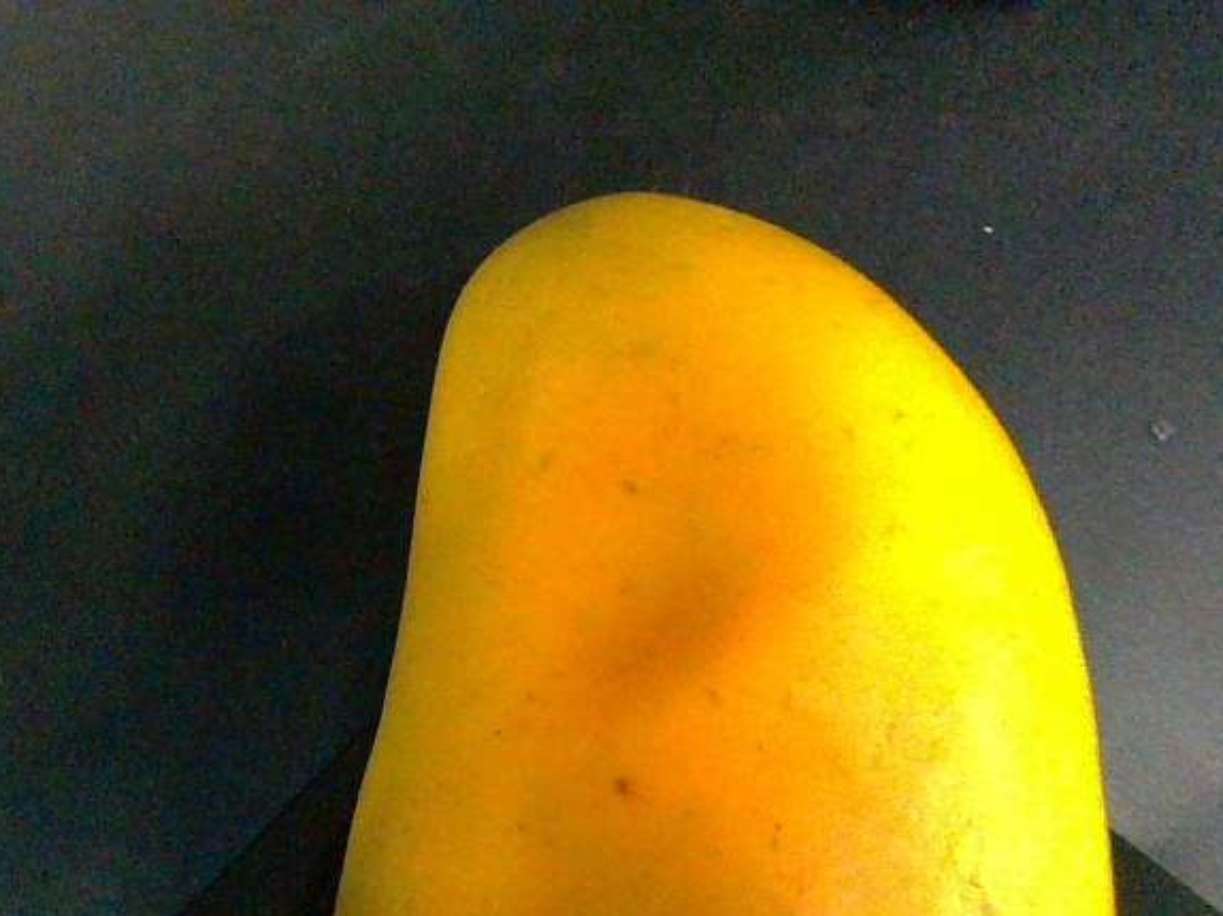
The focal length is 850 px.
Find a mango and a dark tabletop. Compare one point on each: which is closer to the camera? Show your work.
Mango: pixel (738, 640), depth ~ 5.9 cm
Dark tabletop: pixel (101, 320), depth ~ 12.1 cm
Compare the depths: 5.9 < 12.1
Closer: mango
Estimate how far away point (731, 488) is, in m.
0.062
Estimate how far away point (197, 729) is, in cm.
11.4
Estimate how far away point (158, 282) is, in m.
0.121
